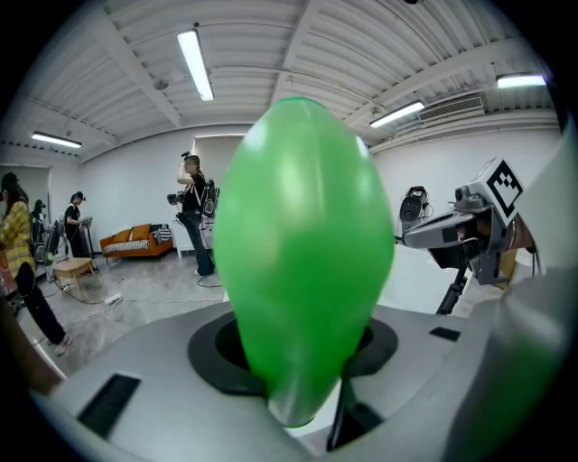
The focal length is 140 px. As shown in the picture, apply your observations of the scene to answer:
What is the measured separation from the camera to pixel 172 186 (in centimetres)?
222.6

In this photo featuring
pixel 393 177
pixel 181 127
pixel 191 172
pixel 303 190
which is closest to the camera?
pixel 303 190

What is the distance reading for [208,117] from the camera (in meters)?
2.057

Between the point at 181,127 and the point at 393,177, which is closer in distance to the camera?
the point at 181,127

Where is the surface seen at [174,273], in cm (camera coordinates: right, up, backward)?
(-169.9, -65.3, -163.6)

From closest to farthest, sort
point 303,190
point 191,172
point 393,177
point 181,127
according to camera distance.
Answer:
point 303,190 < point 191,172 < point 181,127 < point 393,177

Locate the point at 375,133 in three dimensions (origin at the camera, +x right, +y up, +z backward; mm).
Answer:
(2199, 2452, -2679)

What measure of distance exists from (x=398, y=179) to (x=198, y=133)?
479.8cm

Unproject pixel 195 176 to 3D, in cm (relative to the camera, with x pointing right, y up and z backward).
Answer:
(-113.5, 66.1, -141.1)

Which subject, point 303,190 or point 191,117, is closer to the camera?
point 303,190

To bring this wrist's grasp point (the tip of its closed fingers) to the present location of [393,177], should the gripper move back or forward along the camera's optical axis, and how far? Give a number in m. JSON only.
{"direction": "forward", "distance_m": 2.818}

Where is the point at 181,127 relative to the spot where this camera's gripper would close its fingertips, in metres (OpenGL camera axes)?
(-2.189, 2.163, -1.845)

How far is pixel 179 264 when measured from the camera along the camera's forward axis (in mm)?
1904

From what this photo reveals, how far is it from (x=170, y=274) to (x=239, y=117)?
123.09 inches

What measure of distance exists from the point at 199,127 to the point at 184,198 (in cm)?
203.5

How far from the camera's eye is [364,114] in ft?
6.195

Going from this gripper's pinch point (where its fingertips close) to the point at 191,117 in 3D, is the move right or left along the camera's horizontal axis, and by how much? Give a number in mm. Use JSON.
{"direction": "left", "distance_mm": 1993}

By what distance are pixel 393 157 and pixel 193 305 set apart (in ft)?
15.912

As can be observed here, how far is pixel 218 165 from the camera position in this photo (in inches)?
100.22

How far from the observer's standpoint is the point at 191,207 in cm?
148.9

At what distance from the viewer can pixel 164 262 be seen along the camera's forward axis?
1931 millimetres

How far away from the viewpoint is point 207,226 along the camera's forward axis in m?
2.112

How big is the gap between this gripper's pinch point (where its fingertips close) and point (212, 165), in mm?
3229

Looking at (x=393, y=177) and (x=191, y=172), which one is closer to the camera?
(x=191, y=172)

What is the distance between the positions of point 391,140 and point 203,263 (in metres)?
4.486

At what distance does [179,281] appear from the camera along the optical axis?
1.486 m

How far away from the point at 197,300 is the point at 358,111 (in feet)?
13.015
